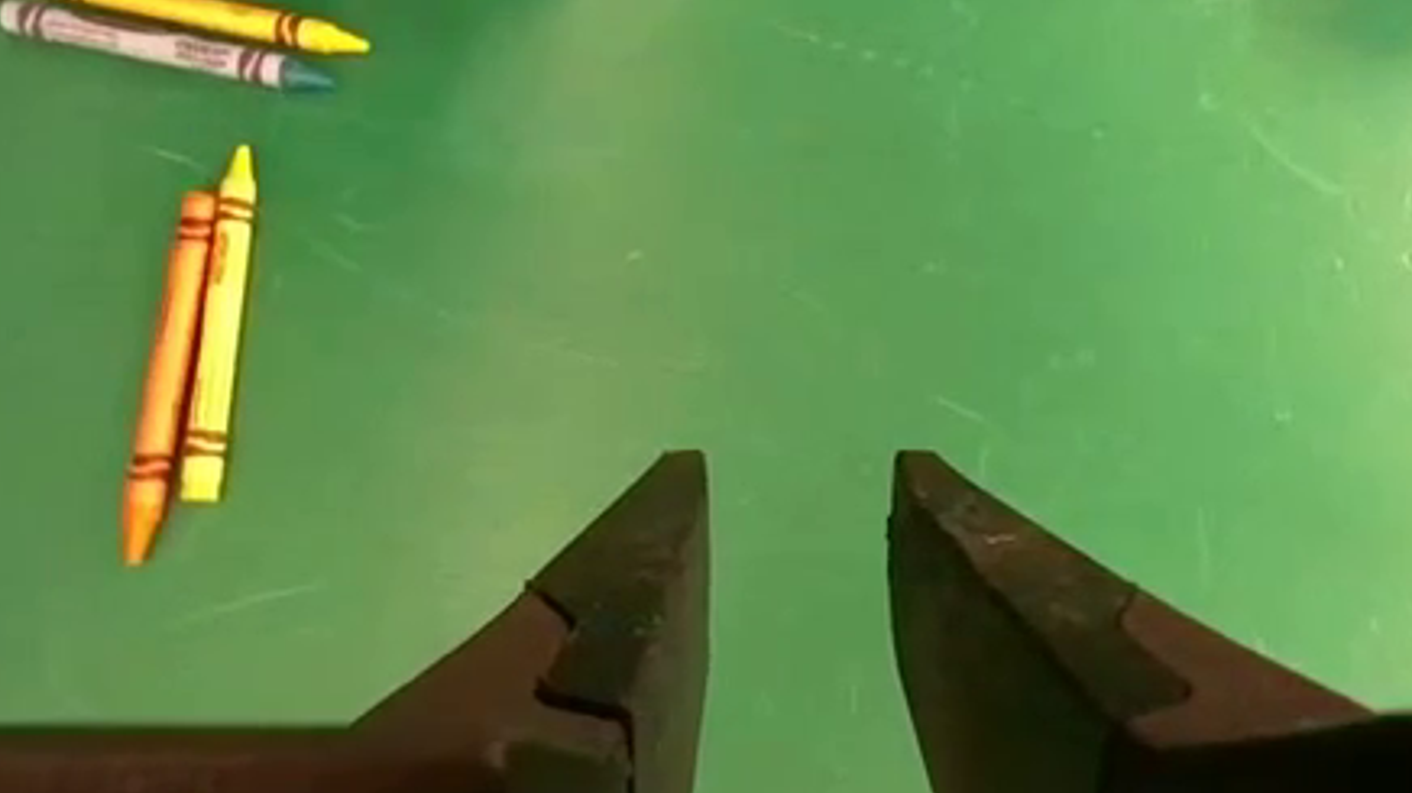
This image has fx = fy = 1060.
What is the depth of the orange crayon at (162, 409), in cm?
25.7
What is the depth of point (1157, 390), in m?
0.275
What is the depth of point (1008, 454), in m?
0.268
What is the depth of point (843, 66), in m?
0.297
